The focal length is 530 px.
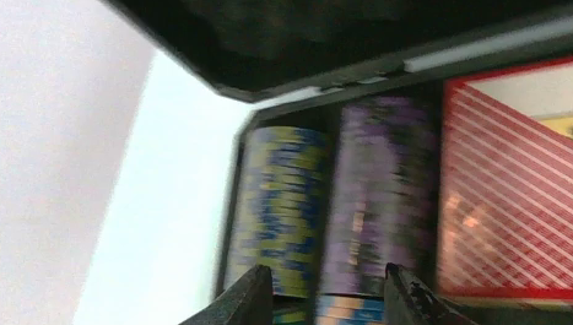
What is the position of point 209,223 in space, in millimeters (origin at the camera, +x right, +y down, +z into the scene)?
(-49, 40, 340)

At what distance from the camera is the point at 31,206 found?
0.460 metres

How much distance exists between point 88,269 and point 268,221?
28.7 cm

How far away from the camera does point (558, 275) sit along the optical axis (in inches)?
4.86

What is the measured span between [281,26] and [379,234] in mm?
105

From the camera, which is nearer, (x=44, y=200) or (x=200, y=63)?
(x=200, y=63)

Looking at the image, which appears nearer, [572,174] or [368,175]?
[572,174]

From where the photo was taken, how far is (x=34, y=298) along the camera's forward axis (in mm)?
466

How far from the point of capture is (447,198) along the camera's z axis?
0.483ft

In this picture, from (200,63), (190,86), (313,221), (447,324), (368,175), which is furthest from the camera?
(190,86)

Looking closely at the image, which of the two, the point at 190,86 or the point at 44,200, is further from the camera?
the point at 44,200

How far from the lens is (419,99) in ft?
0.582

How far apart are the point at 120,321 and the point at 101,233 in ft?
0.291

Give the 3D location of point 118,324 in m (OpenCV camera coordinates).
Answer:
(-0.121, 0.117, 0.381)

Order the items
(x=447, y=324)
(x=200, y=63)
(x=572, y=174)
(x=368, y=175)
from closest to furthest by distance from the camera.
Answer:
(x=447, y=324) → (x=572, y=174) → (x=368, y=175) → (x=200, y=63)

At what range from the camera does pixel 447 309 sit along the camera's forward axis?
0.103 metres

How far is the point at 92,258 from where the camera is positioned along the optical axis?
43.6 cm

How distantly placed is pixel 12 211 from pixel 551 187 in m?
0.436

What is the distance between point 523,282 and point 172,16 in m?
0.173

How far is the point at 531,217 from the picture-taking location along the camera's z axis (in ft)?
0.433

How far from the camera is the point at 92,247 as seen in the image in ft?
1.460

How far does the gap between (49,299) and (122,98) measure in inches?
7.37

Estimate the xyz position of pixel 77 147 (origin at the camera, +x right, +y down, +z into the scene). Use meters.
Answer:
(-0.181, -0.012, 0.481)
